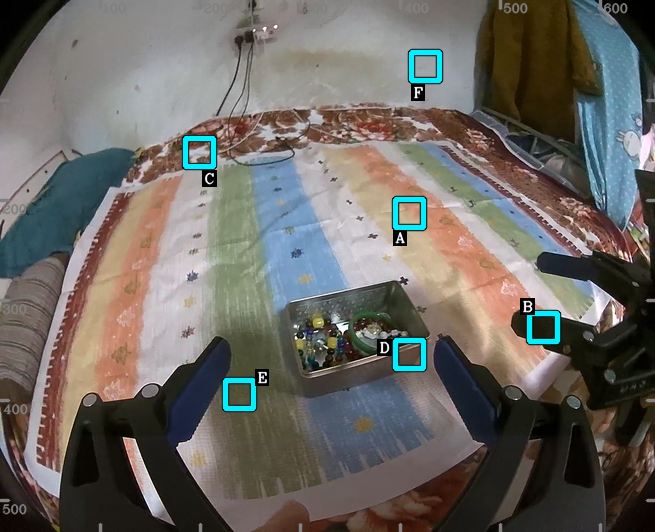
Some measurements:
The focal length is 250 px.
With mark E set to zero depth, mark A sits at 25.9 cm.
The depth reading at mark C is 72.7 cm.
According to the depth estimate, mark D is 24.8 cm from the camera.
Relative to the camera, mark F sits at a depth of 84.5 cm.
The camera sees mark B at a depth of 9.3 cm.
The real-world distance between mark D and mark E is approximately 19.5 cm.
